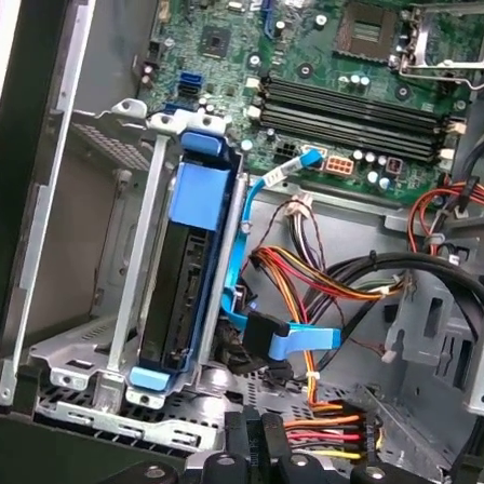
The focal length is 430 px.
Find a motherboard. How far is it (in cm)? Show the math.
Pixel: (301, 72)
Edges: (146, 55), (464, 114)
Span in the image = sqrt((464 - 146)^2 + (114 - 55)^2) = 323 px
Physical span: about 24.2 cm
Distance = focal length * physical span / span in the image = 430 * 24.2 / 323 = 32.2 cm
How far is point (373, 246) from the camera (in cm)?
33.4
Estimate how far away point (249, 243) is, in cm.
33.7
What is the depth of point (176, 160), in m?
0.20
